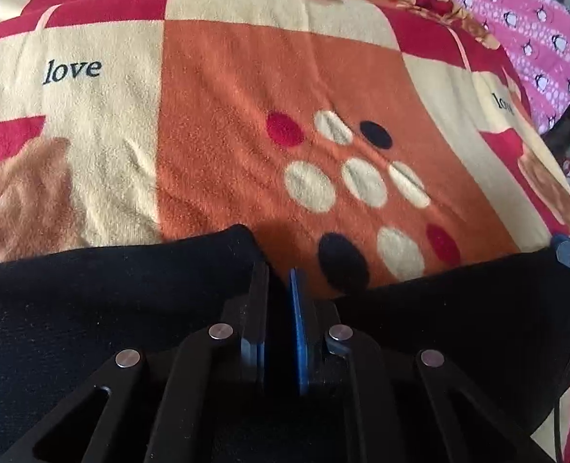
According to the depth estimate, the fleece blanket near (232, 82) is 198 millimeters from the camera.
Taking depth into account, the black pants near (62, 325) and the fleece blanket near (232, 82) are 189 millimeters apart.
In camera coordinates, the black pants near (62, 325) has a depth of 90 millimeters.
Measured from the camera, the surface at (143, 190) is 147 millimeters away.
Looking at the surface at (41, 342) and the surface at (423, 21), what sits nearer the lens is the surface at (41, 342).
